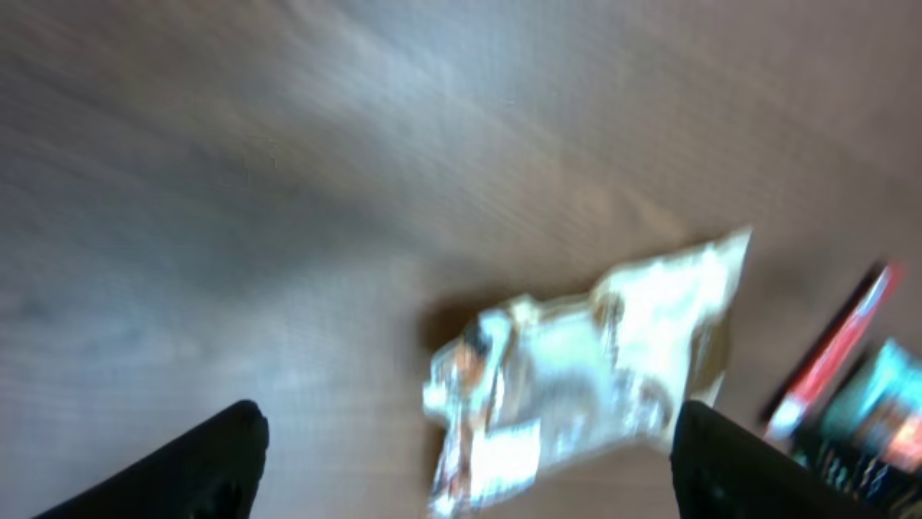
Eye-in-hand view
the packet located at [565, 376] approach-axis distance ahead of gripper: 0.14 m
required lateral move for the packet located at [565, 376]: right
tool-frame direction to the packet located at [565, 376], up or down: down
